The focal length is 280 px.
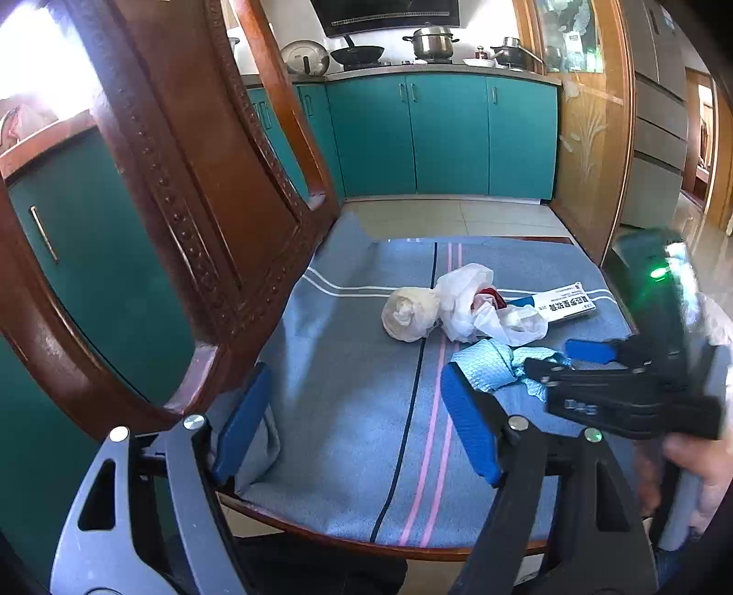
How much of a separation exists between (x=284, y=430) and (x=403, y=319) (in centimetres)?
14.8

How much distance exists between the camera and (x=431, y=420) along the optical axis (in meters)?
0.210

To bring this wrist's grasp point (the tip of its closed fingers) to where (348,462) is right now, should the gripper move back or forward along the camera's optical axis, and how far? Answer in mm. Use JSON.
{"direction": "forward", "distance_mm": 64}

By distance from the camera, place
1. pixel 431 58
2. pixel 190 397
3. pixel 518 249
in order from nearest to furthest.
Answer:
pixel 190 397 → pixel 518 249 → pixel 431 58

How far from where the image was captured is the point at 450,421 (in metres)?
0.205

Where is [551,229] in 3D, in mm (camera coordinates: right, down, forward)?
(1025, -346, 1175)

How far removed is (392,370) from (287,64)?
1765mm

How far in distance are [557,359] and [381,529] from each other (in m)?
0.198

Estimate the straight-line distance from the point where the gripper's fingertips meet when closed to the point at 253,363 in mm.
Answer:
116

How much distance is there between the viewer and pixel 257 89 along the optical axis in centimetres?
66.7

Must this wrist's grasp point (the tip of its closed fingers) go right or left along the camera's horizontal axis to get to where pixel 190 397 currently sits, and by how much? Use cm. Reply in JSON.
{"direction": "left", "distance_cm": 11.0}

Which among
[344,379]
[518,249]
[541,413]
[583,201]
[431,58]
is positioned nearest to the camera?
[541,413]

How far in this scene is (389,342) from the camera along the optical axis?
0.935 feet

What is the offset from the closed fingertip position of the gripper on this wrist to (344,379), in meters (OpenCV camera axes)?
(-0.010, 0.046, 0.128)

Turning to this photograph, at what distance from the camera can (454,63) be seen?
108.1cm

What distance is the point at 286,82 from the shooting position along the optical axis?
0.286m

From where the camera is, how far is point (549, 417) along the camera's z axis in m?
0.181

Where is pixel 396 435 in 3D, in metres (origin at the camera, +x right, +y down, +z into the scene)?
(0.033, 0.114, 0.207)

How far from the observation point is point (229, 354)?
18.9cm

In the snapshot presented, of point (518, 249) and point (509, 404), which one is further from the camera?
point (518, 249)

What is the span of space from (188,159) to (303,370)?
22.0 centimetres

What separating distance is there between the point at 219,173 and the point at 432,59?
161.6 centimetres

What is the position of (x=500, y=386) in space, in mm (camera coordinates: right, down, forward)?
(129, 82, 217)

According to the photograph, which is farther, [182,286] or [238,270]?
[238,270]

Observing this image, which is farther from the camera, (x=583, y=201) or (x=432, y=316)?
(x=583, y=201)

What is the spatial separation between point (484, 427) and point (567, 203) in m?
1.635

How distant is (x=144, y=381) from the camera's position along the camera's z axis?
1.298 feet
